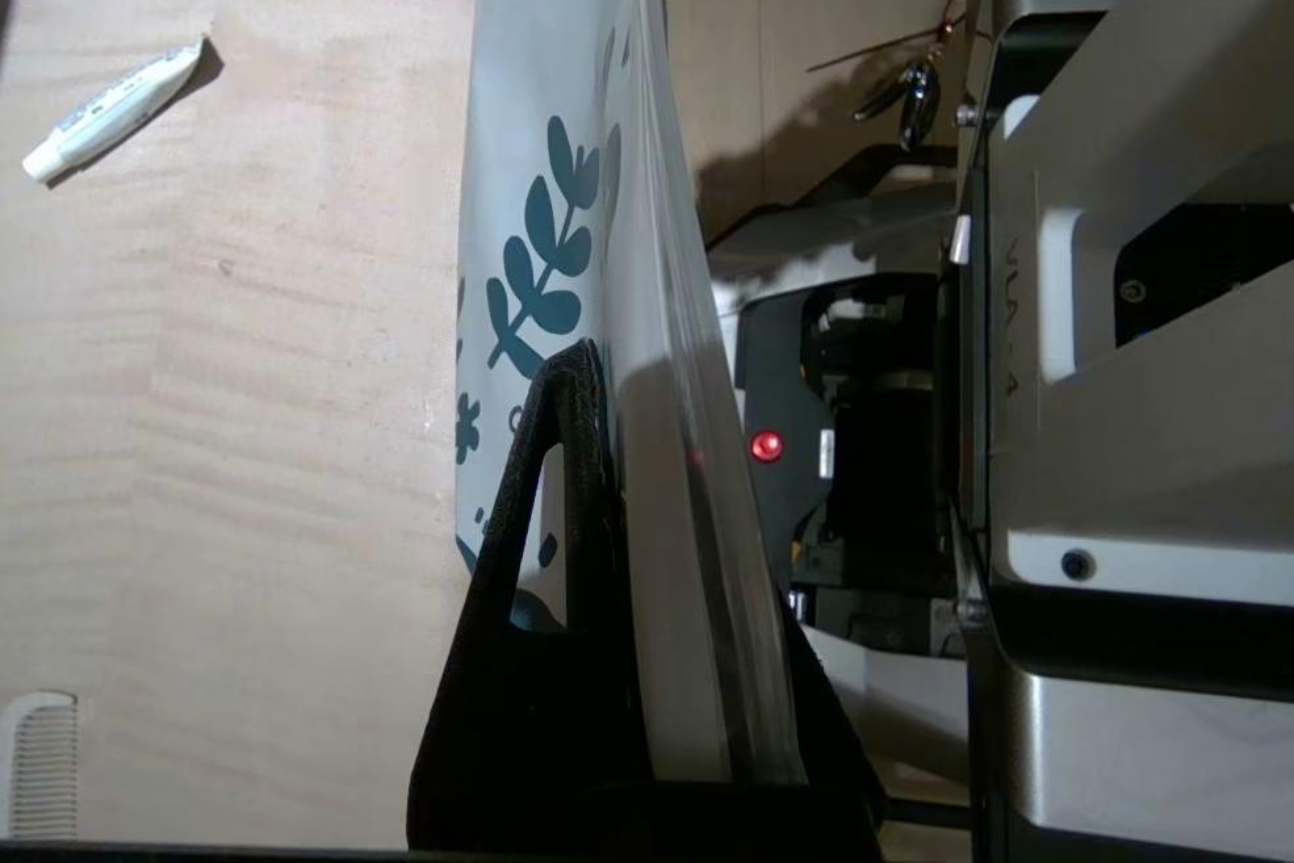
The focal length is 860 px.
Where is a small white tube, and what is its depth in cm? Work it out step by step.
Location: (120, 109)
Endpoints: (28, 172), (201, 51)
Span in the image = sqrt((201 - 28)**2 + (172 - 51)**2) = 211 px
Physical span ~ 6.9 cm
Distance = focal length * physical span / span in the image = 860 * 6.9 / 211 = 28.1 cm
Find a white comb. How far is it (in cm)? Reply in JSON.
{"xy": [32, 762], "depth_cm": 24.9}
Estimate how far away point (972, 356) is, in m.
0.35
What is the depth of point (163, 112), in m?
0.28
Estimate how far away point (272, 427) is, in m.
0.26
